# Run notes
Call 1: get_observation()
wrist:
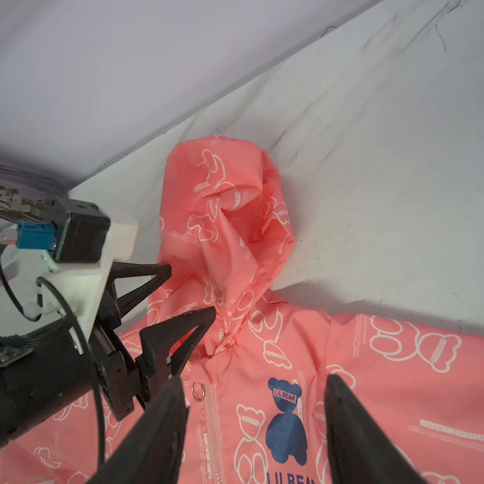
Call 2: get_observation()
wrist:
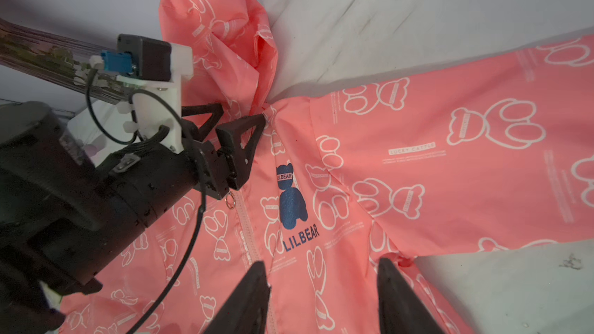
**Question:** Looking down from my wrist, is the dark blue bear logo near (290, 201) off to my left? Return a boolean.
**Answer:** True

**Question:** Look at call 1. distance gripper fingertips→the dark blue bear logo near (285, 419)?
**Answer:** 21.4 centimetres.

